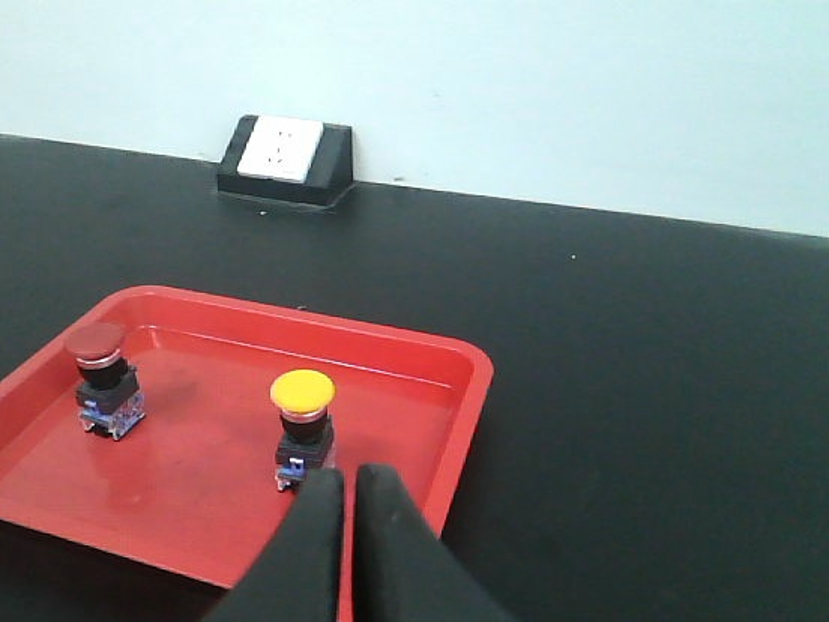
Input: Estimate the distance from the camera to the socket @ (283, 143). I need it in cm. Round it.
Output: 88
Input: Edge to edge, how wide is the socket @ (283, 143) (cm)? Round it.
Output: 9
